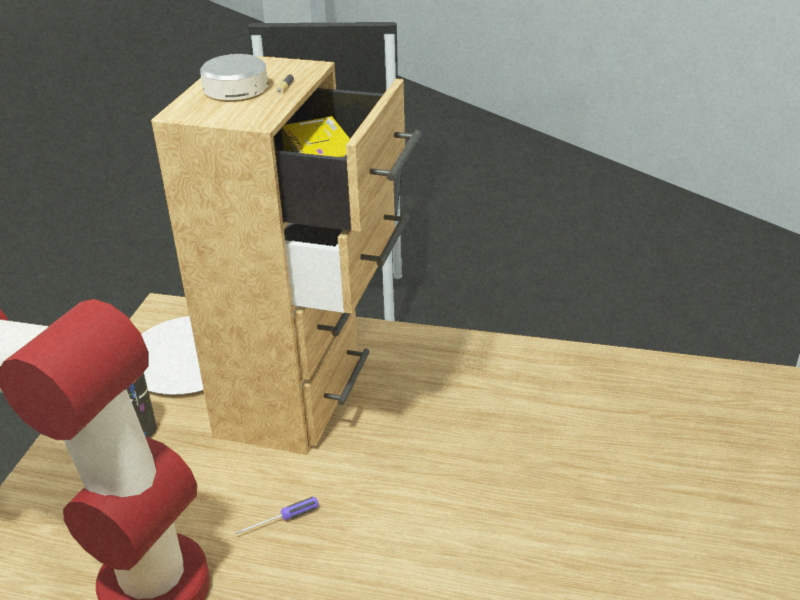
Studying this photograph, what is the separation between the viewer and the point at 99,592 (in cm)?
119.1

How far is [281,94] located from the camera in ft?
4.014

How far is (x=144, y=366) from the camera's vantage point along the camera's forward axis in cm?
106.5

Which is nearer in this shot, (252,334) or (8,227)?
(252,334)

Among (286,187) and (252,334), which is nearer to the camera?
(286,187)

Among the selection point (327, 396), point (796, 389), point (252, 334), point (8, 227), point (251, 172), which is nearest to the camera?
point (251, 172)

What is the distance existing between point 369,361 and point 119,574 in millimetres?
588

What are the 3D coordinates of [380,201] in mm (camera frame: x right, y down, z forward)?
(-28, -139, 1326)

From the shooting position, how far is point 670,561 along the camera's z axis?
1251mm

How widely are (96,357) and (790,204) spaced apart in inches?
111.37

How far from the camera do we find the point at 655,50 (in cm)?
340.3

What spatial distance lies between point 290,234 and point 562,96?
2.669 metres

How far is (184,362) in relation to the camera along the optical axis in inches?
63.80

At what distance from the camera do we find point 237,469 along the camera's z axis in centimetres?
141.2

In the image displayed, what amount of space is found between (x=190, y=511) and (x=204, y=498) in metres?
0.029

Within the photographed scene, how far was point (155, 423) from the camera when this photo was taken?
147.6cm

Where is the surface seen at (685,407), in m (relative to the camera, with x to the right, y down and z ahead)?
(0.457, 0.172, 1.499)
